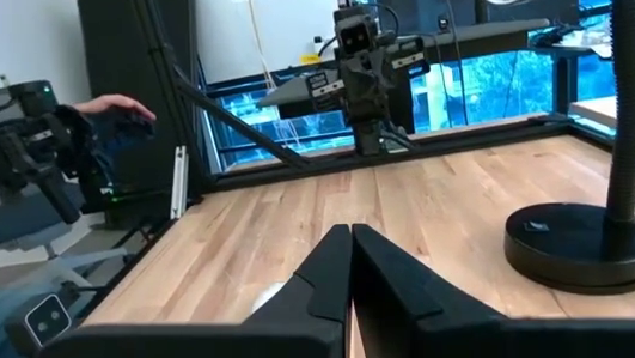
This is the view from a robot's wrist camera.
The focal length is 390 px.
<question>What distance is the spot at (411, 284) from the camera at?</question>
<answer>7.0 centimeters</answer>
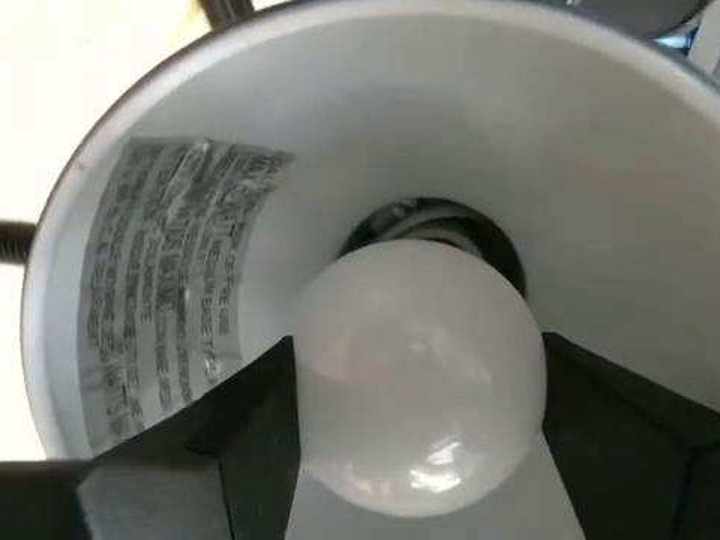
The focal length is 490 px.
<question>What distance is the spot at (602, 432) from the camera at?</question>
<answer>7.4 centimeters</answer>
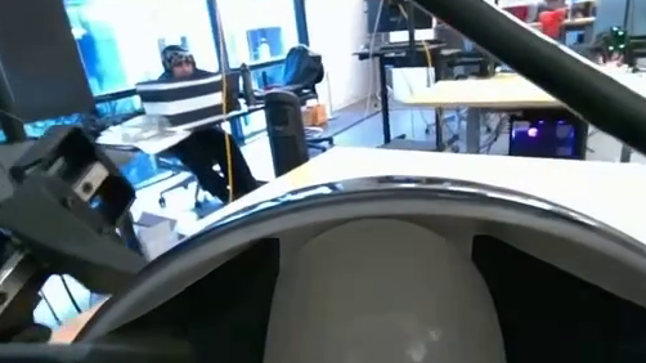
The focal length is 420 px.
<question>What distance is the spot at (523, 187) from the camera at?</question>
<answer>98.4 centimeters</answer>
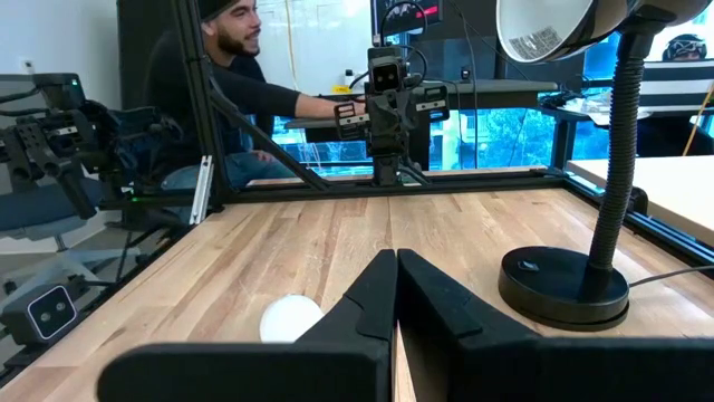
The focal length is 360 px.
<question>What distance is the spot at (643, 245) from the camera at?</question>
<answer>50.3 centimeters</answer>
